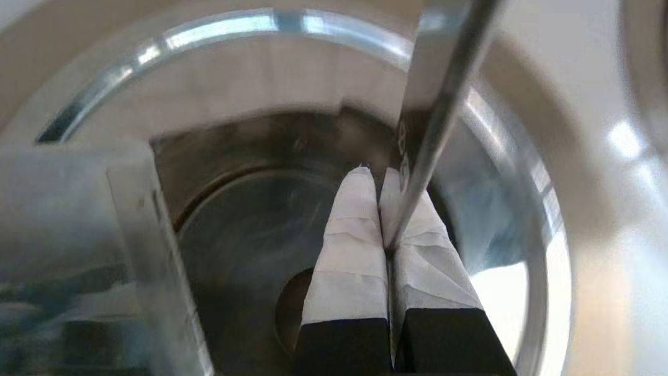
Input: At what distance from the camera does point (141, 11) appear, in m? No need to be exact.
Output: 0.19 m
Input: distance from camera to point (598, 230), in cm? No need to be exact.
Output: 20 cm
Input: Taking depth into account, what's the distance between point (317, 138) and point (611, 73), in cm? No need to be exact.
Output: 18 cm
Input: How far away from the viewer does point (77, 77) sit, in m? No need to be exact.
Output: 0.18 m
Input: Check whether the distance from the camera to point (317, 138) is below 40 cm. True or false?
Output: True
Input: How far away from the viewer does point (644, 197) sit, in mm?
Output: 213 mm
